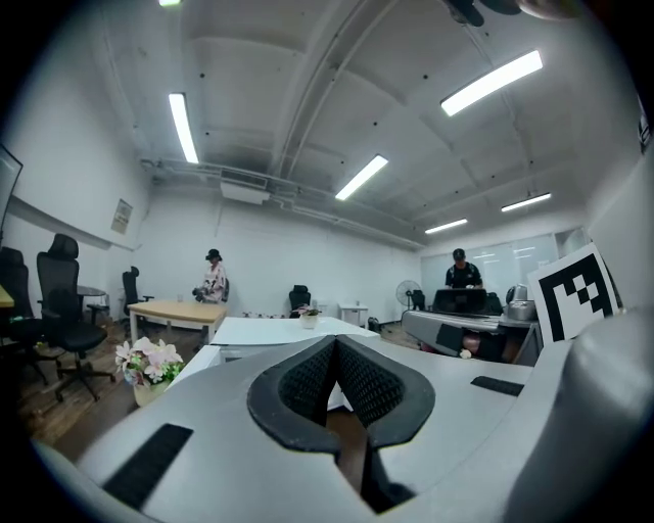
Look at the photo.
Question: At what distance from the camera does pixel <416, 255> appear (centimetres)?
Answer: It's 569.7 centimetres away.

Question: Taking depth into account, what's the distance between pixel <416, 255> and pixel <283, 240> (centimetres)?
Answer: ~502.8 centimetres

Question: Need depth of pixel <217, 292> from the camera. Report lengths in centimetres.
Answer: I'd say 222.7 centimetres.

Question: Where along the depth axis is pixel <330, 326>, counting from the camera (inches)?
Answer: Approximately 21.2 inches.

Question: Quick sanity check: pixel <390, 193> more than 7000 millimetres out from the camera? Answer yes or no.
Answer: no

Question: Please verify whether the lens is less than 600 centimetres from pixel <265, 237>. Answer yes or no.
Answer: yes

